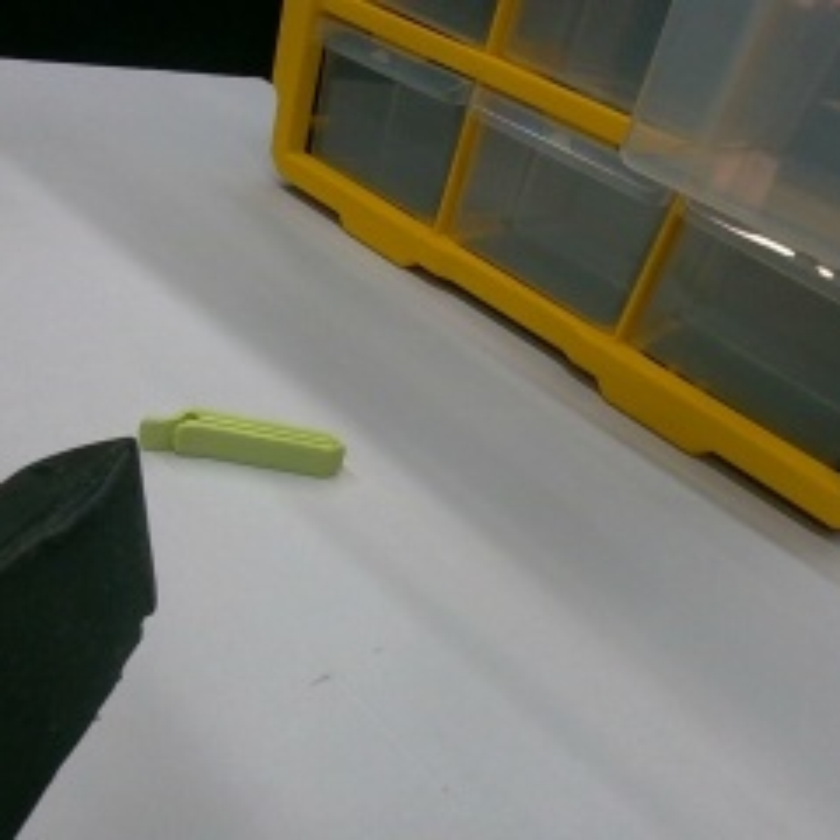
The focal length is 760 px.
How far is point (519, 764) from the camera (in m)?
0.195
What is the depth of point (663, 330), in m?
0.355
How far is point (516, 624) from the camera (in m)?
0.234
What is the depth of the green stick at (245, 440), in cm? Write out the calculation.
Actual size ≈ 6.8 cm
Edge pixels: (140, 424), (343, 456)
Size in the image = sqrt((343 - 140)^2 + (456 - 424)^2) = 206 px
Depth = focal length * actual size / size in the image = 760 * 6.8 / 206 = 25.1 cm
